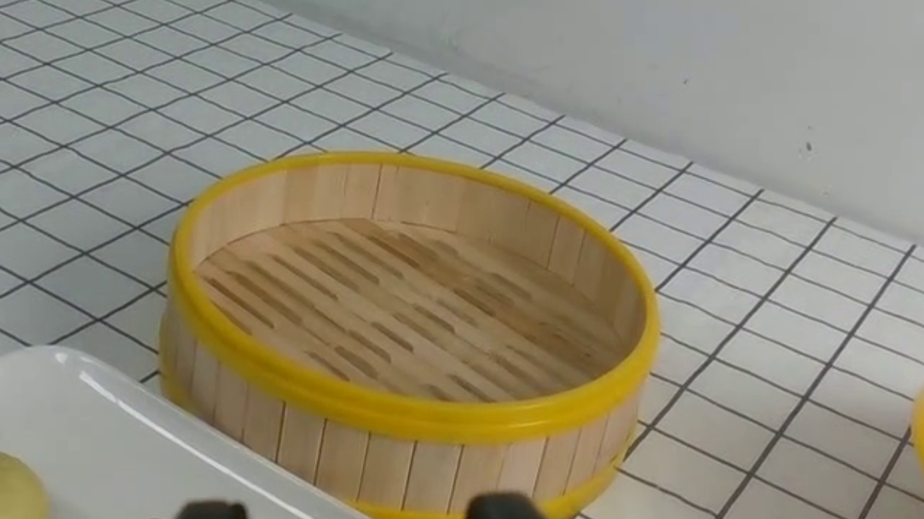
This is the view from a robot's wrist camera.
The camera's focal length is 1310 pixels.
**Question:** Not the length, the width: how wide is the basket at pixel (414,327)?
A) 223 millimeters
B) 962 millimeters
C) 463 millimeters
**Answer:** A

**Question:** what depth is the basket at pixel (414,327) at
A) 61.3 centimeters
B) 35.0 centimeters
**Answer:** A

